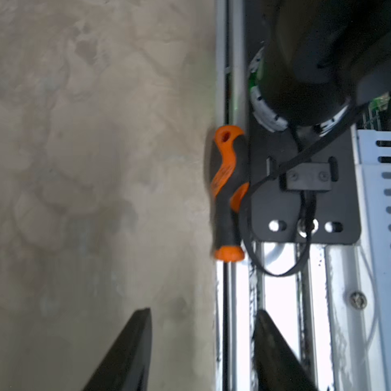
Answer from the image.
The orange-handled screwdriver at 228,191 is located 8.7 centimetres from the end effector's fingertips.
